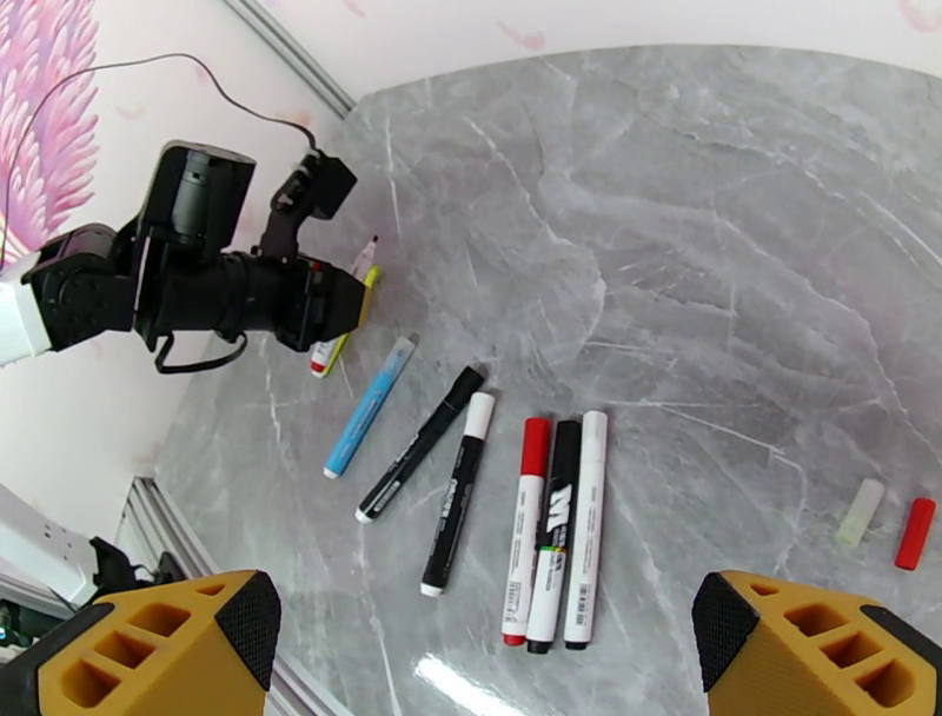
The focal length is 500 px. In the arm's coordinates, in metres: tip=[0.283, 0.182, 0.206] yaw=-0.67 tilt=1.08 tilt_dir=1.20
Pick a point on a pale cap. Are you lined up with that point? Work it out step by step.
Pale cap: pixel (861, 512)
Going straight down, the gripper lands at: (659, 605)
Error right in the picture ≈ 0.125 m
Error up in the picture ≈ 0.025 m
Picture right, in the arm's axes = (cos(yaw), sin(yaw)) = (cos(-0.67), sin(-0.67)) = (0.784, -0.621)
Picture up, in the arm's axes = (-sin(yaw), cos(yaw)) = (0.621, 0.784)
Move = error right × picture right + error up × picture up = 0.125 × (0.784, -0.621) + 0.025 × (0.621, 0.784) = (0.114, -0.058) m
Goal = tip + move = (0.283, 0.182) + (0.114, -0.058) = (0.397, 0.124) m
Distance to move = √(0.114² + (-0.058)²) = 0.128 m
Lined up (within 0.02 m)? 0.128 ≥ 0.02, so no
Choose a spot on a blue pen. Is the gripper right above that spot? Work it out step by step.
Blue pen: pixel (370, 406)
Going straight down, the gripper lands at: (659, 605)
Error right in the picture ≈ -0.212 m
Error up in the picture ≈ 0.169 m
Picture right, in the arm's axes = (cos(yaw), sin(yaw)) = (cos(-0.67), sin(-0.67)) = (0.784, -0.621)
Picture up, in the arm's axes = (-sin(yaw), cos(yaw)) = (0.621, 0.784)
Move = error right × picture right + error up × picture up = -0.212 × (0.784, -0.621) + 0.169 × (0.621, 0.784) = (-0.061, 0.264) m
Goal = tip + move = (0.283, 0.182) + (-0.061, 0.264) = (0.222, 0.446) m
Distance to move = √((-0.061)² + 0.264²) = 0.271 m
Lined up (within 0.02 m)? 0.271 ≥ 0.02, so no
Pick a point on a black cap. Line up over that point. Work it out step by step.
Black cap: pixel (568, 438)
Going straight down, the gripper lands at: (659, 605)
Error right in the picture ≈ -0.045 m
Error up in the picture ≈ 0.108 m
Picture right, in the arm's axes = (cos(yaw), sin(yaw)) = (cos(-0.67), sin(-0.67)) = (0.784, -0.621)
Picture up, in the arm's axes = (-sin(yaw), cos(yaw)) = (0.621, 0.784)
Move = error right × picture right + error up × picture up = -0.045 × (0.784, -0.621) + 0.108 × (0.621, 0.784) = (0.032, 0.113) m
Goal = tip + move = (0.283, 0.182) + (0.032, 0.113) = (0.315, 0.295) m
Distance to move = √(0.032² + 0.113²) = 0.117 m
Already lined up (within 0.02 m)? 0.117 ≥ 0.02, so no
